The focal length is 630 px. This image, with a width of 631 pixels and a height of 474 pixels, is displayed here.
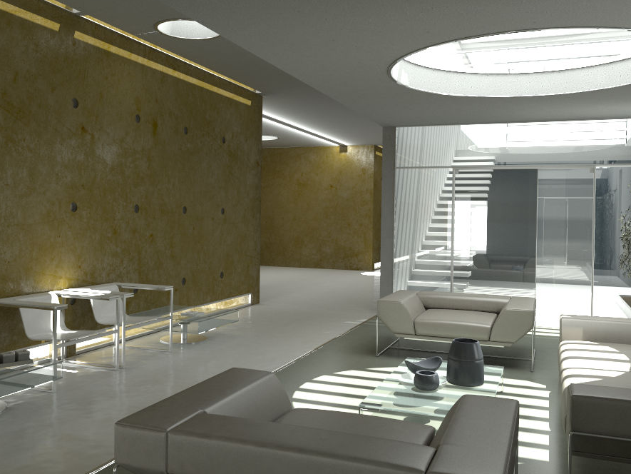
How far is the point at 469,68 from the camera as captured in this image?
666 centimetres

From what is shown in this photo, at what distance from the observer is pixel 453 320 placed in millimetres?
6140

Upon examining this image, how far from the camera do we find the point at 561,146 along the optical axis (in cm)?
829

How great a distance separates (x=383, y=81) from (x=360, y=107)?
1473 mm

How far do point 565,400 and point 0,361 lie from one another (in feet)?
12.3

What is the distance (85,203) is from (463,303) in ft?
13.2

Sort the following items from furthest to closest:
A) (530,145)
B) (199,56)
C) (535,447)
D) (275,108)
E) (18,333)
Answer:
(275,108) > (530,145) > (199,56) > (18,333) > (535,447)

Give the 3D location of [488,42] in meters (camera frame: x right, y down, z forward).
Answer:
(1.55, -1.74, 5.66)

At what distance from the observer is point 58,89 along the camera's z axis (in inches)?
229

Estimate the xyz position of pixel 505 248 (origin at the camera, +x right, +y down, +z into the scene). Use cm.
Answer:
(254, 15, 853)

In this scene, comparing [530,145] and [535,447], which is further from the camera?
[530,145]

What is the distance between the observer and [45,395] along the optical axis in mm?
4804

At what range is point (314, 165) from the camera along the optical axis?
17064 mm

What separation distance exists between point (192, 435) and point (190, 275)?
585cm

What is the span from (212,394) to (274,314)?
6.12 m

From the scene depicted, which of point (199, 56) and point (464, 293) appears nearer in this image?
point (464, 293)

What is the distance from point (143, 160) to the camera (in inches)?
279

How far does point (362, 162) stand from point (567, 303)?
355 inches

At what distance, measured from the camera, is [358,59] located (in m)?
5.23

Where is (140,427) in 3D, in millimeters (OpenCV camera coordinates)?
(-678, 737, 2453)

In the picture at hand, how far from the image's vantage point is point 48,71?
18.6ft

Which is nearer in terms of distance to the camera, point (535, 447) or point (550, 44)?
point (535, 447)

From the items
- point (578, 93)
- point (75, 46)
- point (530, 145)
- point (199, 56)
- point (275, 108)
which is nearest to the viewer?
point (75, 46)
